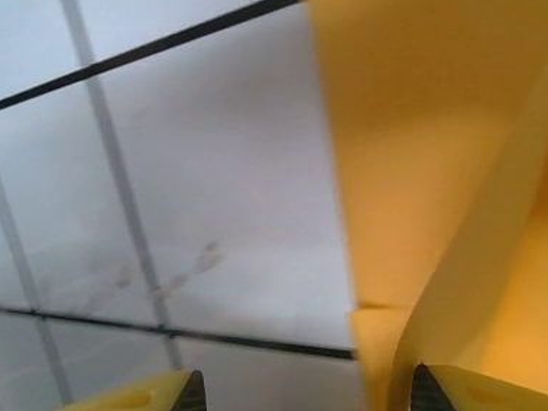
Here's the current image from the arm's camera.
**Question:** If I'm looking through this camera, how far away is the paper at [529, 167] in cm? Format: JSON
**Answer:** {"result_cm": 11.8}

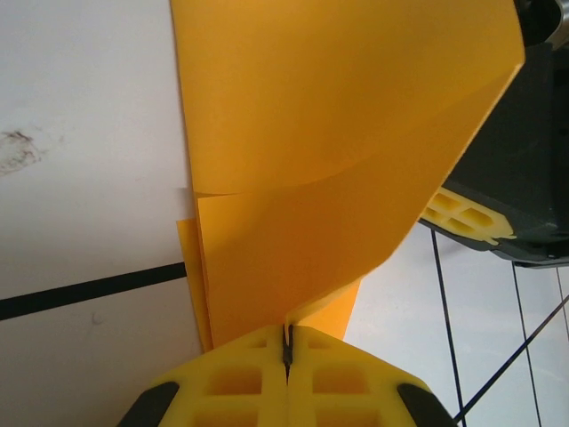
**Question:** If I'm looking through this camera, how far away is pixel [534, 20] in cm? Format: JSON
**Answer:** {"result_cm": 14.2}

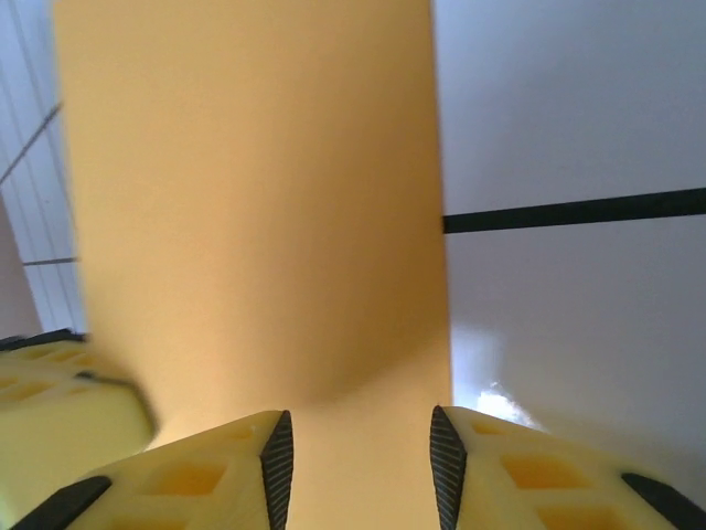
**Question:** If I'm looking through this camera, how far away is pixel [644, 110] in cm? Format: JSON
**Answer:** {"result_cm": 6.7}

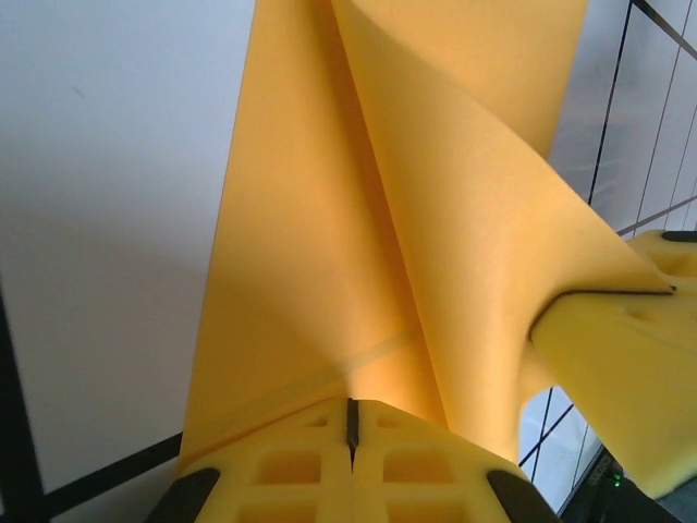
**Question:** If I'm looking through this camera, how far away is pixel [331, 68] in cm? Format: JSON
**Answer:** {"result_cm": 7.0}

